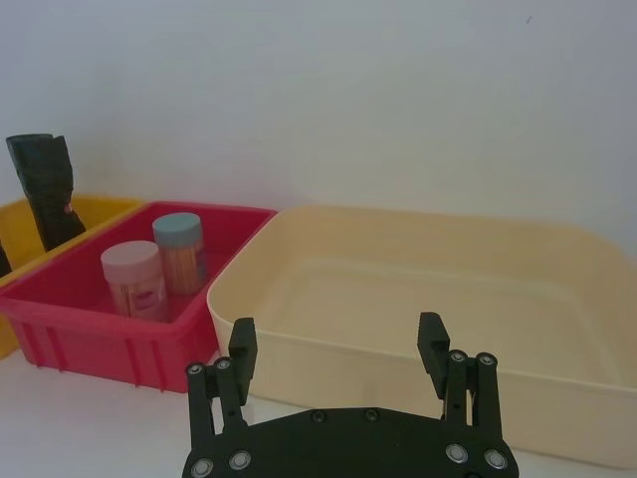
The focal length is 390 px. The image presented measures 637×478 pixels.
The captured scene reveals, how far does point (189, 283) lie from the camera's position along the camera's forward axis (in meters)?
0.41

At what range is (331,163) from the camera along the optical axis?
475 millimetres

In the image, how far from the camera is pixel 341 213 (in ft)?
1.54

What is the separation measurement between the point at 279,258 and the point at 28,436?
0.879 ft

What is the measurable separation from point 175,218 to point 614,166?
0.45 metres

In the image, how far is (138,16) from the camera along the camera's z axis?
44.6 cm

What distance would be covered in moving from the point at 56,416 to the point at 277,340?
0.637ft

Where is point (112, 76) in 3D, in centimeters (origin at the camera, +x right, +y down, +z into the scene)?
(-26.2, -20.6, 49.0)

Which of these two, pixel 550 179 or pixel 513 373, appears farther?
pixel 550 179

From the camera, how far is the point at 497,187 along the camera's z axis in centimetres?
43.2

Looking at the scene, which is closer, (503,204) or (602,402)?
(602,402)

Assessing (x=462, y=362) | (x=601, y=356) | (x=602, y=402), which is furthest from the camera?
(x=601, y=356)

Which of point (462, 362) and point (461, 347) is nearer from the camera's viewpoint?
point (462, 362)

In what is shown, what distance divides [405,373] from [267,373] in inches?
4.04

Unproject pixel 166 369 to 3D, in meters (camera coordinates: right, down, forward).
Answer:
(-0.121, 0.103, 0.305)

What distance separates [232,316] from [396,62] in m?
0.30

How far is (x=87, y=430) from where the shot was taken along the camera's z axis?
0.955 feet

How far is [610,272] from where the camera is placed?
0.37 m

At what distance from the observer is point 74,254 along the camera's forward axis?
1.252ft

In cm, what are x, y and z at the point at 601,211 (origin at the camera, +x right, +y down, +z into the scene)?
(29.8, -2.9, 41.1)

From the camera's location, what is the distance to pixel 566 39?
0.35 m

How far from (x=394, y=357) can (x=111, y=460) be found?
211mm

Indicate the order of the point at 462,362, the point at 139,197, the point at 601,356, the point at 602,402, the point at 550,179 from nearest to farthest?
the point at 462,362, the point at 602,402, the point at 601,356, the point at 550,179, the point at 139,197
